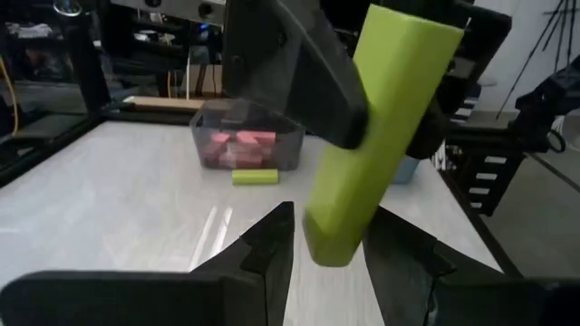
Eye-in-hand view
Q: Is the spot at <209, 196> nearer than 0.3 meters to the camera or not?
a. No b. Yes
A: a.
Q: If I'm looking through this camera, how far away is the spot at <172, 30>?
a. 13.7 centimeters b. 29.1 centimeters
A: a.
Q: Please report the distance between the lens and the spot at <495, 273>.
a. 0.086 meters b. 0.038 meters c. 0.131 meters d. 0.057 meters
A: d.
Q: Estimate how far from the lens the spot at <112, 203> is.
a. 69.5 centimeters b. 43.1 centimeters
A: b.
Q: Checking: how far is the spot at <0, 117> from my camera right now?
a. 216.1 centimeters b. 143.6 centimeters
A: a.
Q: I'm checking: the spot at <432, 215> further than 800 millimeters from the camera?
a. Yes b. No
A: b.
